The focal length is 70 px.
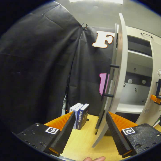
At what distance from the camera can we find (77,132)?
48.1 cm

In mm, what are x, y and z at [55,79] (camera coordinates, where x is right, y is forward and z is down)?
(-247, 670, -9)

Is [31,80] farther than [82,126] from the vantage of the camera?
No

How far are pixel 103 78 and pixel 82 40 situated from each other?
58.7cm

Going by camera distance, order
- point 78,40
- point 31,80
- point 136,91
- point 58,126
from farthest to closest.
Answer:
point 78,40
point 136,91
point 31,80
point 58,126

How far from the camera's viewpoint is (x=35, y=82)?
0.485m

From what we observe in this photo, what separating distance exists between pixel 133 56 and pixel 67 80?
0.682m

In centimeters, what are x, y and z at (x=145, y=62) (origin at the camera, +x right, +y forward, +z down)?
(56.4, 41.4, -19.3)

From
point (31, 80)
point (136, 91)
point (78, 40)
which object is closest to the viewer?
point (31, 80)

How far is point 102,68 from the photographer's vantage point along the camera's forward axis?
2.385 ft

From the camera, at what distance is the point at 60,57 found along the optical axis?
0.631m

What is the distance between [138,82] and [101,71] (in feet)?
1.356

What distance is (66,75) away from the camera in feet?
2.390

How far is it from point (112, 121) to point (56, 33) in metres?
0.714

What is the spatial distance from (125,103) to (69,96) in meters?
0.597

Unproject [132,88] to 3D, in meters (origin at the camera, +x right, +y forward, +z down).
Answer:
(0.507, 0.557, 0.088)

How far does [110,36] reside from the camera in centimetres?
67.0

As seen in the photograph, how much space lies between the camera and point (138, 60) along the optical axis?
453 mm

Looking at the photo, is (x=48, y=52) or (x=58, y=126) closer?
(x=58, y=126)

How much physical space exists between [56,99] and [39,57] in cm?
49.1

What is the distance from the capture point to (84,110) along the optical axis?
0.474 meters

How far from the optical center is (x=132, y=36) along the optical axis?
1.097 feet

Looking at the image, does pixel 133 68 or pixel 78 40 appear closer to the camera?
pixel 133 68
